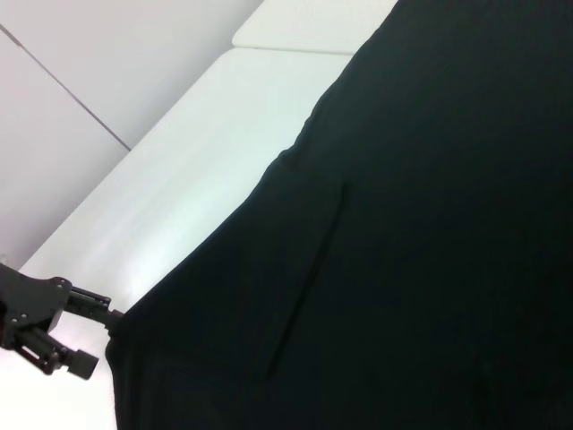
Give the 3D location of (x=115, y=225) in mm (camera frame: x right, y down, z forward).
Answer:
(-208, 10, 641)

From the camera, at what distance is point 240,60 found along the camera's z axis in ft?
2.41

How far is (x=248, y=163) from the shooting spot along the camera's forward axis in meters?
0.56

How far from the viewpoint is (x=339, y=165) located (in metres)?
0.48

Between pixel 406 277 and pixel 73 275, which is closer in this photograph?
pixel 406 277

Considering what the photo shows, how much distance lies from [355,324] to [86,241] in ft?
1.34

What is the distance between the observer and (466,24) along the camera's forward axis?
506 millimetres

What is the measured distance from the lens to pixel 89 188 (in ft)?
2.50

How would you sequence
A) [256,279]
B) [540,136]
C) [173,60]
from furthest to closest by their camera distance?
[173,60], [256,279], [540,136]

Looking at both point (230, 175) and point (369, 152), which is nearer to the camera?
point (369, 152)

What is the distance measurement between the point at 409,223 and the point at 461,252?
0.05 meters

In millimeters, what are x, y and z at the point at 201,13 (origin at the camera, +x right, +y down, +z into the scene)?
(-131, -295, 795)

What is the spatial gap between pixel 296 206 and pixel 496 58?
0.678 feet

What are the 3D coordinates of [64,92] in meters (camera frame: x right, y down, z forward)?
(-0.299, -0.162, 0.718)

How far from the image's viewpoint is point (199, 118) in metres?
0.69

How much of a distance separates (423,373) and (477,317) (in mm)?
46

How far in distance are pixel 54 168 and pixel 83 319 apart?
10.72 inches

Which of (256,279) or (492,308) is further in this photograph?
(256,279)

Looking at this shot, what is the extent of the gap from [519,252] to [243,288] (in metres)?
0.22

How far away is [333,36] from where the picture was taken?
2.078ft

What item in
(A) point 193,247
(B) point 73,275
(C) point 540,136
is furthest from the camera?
(B) point 73,275

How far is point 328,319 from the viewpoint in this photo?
0.38m

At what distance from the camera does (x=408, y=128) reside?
459 millimetres
